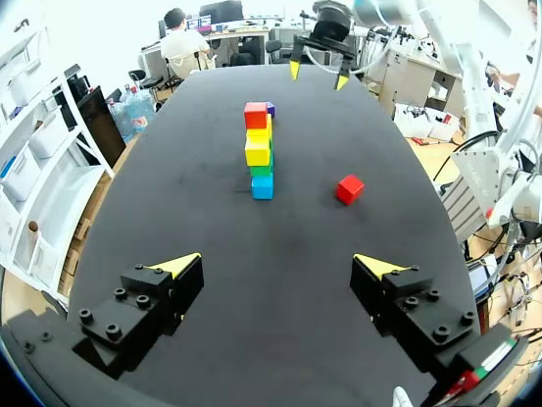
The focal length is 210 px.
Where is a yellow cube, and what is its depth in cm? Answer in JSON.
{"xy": [257, 145], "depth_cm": 27.7}
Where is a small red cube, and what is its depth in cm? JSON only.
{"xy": [350, 187], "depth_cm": 30.7}
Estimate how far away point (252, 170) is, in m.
0.30
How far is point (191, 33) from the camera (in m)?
1.56
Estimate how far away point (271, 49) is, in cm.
200.1
